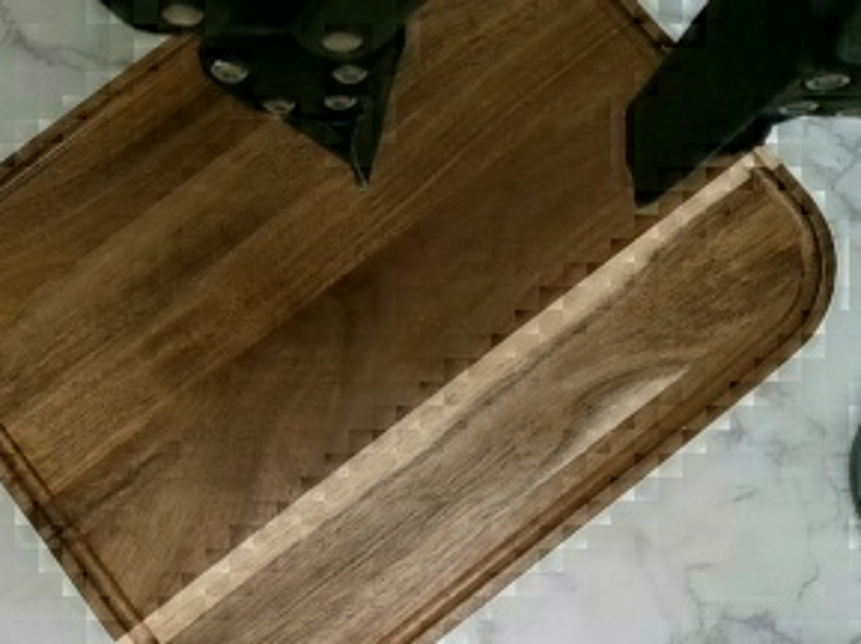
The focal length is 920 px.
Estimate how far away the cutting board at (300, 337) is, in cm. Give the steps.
Real size: about 38.1 cm
Edges: (44, 536), (657, 62)
Size in pixels = sqrt((657 - 44)^2 + (536 - 62)^2) = 775 px
Distance from the camera = focal length * real size / size in pixels = 920 * 38.1 / 775 = 45.2 cm
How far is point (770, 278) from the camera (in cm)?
45.3
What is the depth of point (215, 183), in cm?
46.2
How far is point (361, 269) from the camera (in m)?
0.453
